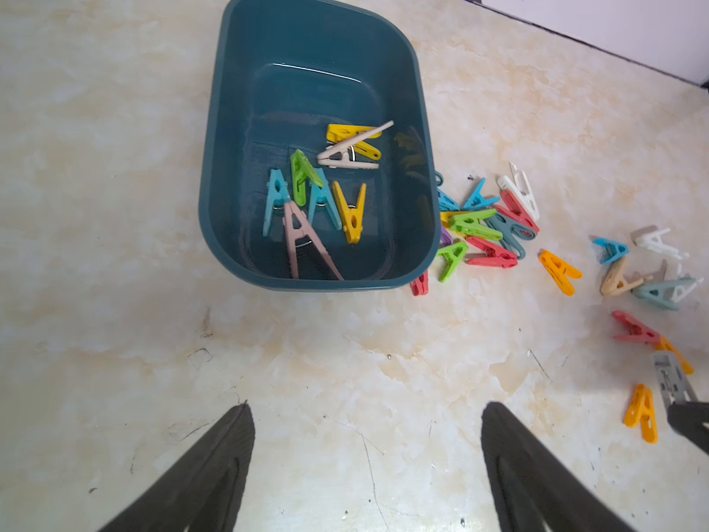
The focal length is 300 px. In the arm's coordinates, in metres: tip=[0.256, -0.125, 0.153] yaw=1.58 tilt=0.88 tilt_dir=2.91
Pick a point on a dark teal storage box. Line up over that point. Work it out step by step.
Dark teal storage box: at (211, 193)
Spot straight below the gripper: (310, 401)
Offset right in the picture ≈ -0.075 m
Offset up in the picture ≈ 0.113 m
Picture right, in the arm's axes = (cos(yaw), sin(yaw)) = (cos(1.58), sin(1.58)) = (-0.009, 1.000)
Picture up, in the arm's axes = (-sin(yaw), cos(yaw)) = (-1.000, -0.009)
Move = offset right · picture right + offset up · picture up = -0.075 · (-0.009, 1.000) + 0.113 · (-1.000, -0.009) = (-0.112, -0.076) m
Goal = tip + move = (0.256, -0.125) + (-0.112, -0.076) = (0.144, -0.201) m
Length of the move = √((-0.112)² + (-0.076)²) = 0.135 m
Already lined up (within 0.02 m)? 0.135 ≥ 0.02, so no
